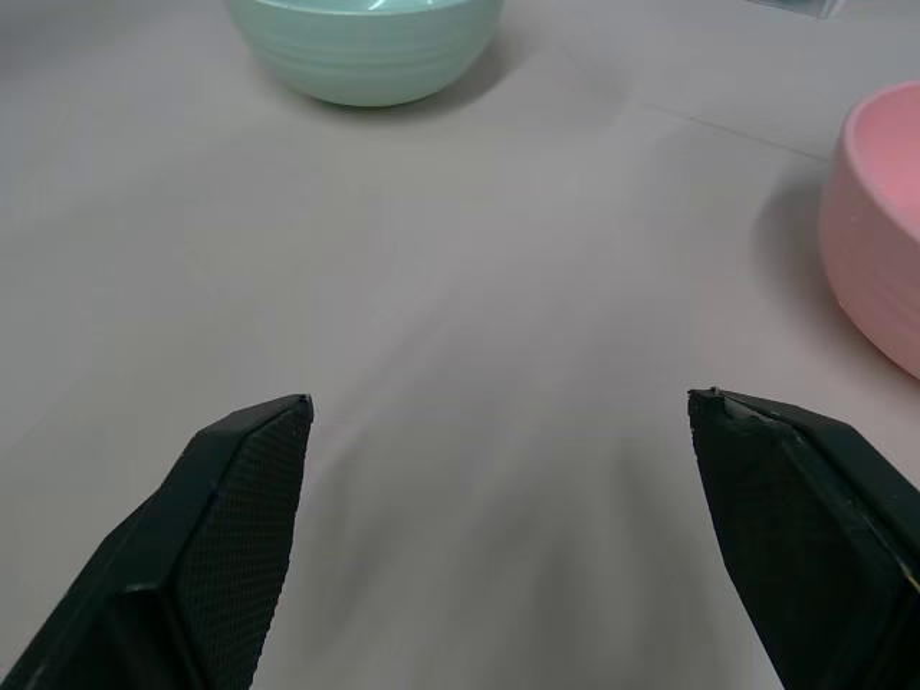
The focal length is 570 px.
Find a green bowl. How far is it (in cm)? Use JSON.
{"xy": [365, 43], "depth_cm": 21.6}
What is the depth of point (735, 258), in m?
0.215
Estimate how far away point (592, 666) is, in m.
0.119
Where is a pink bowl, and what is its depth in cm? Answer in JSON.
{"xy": [879, 223], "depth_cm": 15.1}
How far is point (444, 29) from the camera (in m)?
0.223
